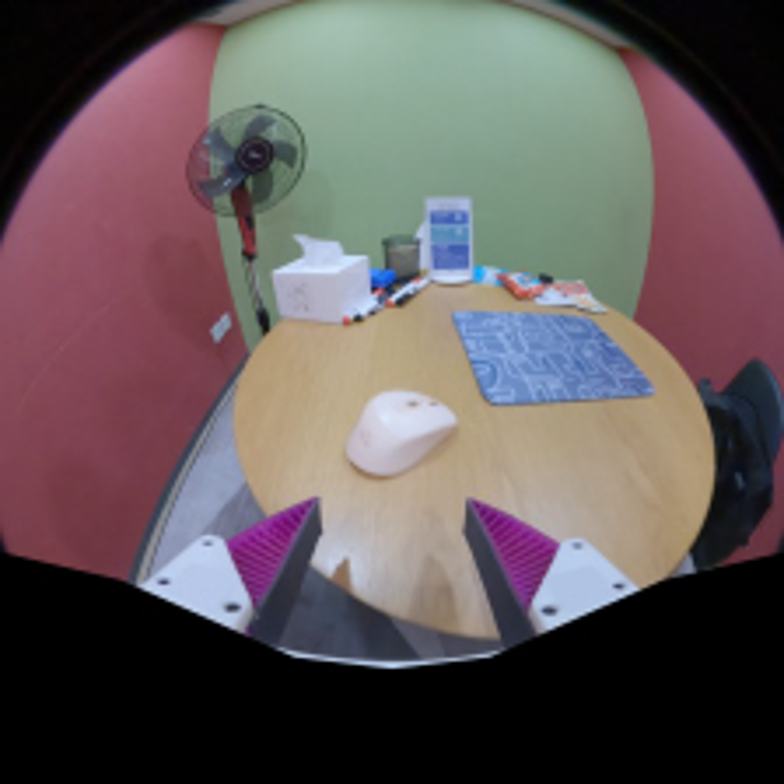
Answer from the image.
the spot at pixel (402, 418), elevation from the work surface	39mm
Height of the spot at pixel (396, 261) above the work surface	54mm
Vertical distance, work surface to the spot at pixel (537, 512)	0mm
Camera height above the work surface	229mm
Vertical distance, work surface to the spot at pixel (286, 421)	0mm
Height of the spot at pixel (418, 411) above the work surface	37mm
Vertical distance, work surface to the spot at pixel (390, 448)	25mm
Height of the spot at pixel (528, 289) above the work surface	19mm
